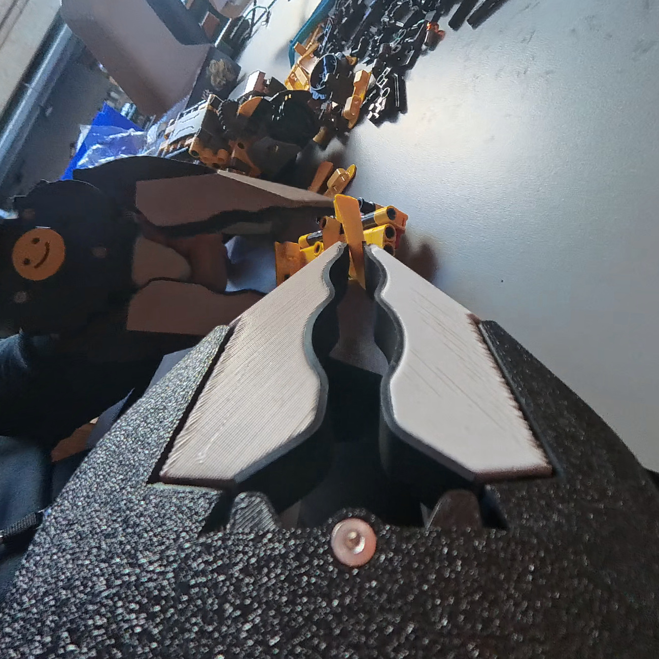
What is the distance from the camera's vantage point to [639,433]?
9.2 centimetres

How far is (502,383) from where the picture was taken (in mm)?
80

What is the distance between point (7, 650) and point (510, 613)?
0.058 meters

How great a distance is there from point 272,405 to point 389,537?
3.2 cm

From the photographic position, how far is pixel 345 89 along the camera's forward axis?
27.8 centimetres

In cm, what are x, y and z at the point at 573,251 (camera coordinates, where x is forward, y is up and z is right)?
(11.6, 2.5, 7.6)

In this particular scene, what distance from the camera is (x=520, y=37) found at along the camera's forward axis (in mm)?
161

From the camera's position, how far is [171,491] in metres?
0.066

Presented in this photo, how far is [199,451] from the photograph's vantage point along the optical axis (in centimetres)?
7.1

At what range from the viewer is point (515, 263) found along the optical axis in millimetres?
131

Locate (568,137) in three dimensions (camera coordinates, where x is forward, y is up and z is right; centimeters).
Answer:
(12.8, 6.8, 8.4)

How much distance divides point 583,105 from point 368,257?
9.5 centimetres

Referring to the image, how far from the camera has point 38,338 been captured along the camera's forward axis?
34.1cm

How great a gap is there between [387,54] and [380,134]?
5.6 centimetres

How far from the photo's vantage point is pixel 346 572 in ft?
0.173

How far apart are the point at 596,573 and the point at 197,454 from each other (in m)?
0.060

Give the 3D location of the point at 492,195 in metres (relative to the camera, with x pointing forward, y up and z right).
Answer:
(0.147, 0.053, 0.064)
